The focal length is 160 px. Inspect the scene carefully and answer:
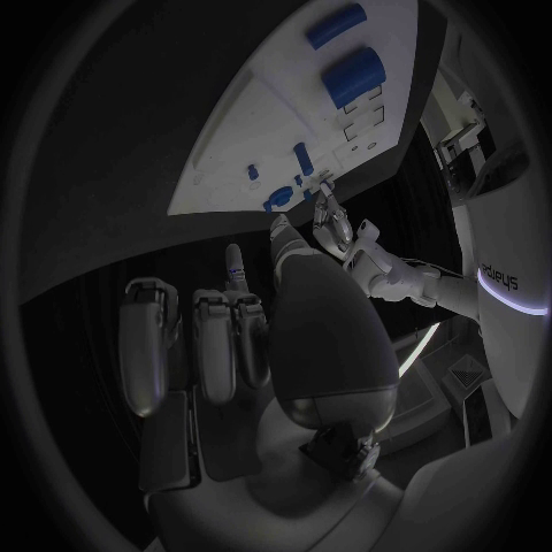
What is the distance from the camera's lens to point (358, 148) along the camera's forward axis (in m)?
0.25

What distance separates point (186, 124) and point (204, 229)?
0.26 metres

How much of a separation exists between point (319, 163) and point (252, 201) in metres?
0.16

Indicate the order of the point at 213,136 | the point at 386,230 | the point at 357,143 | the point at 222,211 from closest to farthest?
the point at 213,136 → the point at 357,143 → the point at 222,211 → the point at 386,230

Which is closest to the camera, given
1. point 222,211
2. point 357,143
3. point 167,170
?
point 167,170

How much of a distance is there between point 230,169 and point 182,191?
79 mm

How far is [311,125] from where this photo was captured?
17.4 centimetres

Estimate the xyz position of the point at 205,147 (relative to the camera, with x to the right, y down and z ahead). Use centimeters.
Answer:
(-7.1, -10.8, 13.3)

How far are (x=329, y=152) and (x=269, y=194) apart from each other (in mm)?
153

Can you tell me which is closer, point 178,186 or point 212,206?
point 178,186

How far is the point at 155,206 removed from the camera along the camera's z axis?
0.19m

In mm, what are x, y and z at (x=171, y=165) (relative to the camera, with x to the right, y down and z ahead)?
(-123, -108, 147)

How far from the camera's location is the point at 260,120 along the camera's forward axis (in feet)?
0.42

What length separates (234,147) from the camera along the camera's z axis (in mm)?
149

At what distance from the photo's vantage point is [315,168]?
0.29 meters

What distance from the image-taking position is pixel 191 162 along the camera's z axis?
6.06 inches

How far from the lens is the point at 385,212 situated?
113.3cm

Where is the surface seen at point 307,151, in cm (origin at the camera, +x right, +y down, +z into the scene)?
(5.5, -15.4, 20.7)

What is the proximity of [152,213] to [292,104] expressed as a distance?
24.1 cm

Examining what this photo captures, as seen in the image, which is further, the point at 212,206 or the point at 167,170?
the point at 212,206

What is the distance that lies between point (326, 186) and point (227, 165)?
26.8cm

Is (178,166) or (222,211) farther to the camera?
(222,211)

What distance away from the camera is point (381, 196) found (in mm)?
1131
